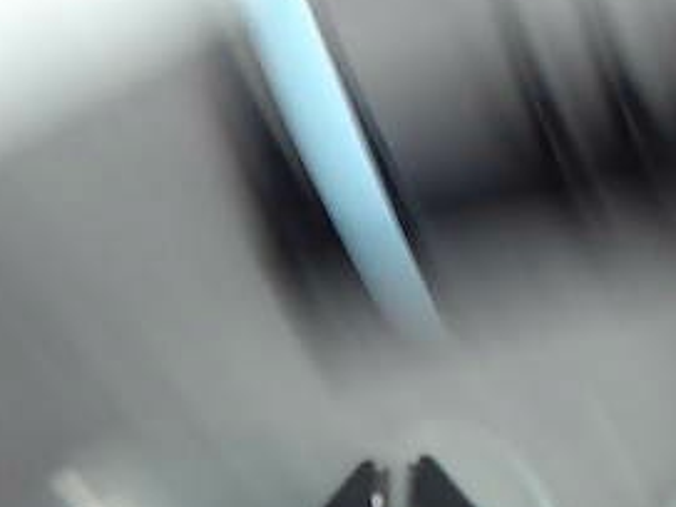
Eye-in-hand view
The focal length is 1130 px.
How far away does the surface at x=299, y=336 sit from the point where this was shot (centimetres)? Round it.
Roughly 62 cm.
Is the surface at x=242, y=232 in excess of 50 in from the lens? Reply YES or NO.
NO.
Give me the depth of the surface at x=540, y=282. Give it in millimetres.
Roughly 639 mm.
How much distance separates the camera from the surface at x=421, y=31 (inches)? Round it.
Roughly 30 in.
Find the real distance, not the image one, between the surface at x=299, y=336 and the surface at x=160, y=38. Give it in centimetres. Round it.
Roughly 25 cm.
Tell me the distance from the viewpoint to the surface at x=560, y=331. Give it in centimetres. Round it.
Roughly 62 cm.
